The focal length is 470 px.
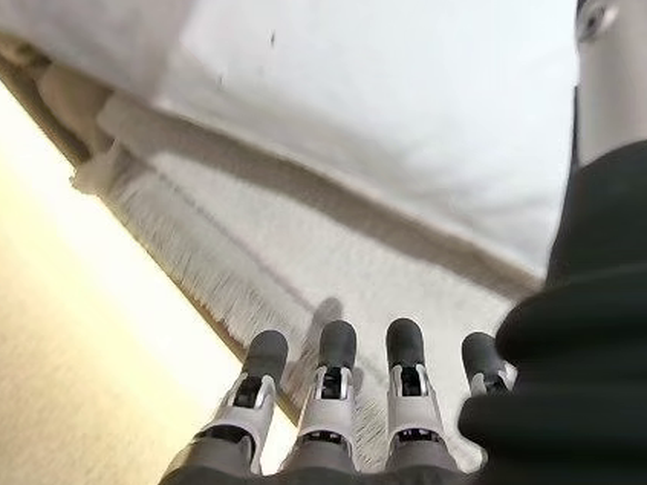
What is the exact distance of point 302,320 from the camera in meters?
0.323

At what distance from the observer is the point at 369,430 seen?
308 millimetres

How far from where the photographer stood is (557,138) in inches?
9.50

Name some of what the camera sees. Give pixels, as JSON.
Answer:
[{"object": "white fringed cover", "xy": [253, 259]}, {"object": "pillow", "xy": [422, 29]}]

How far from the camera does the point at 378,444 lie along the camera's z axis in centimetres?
30.6
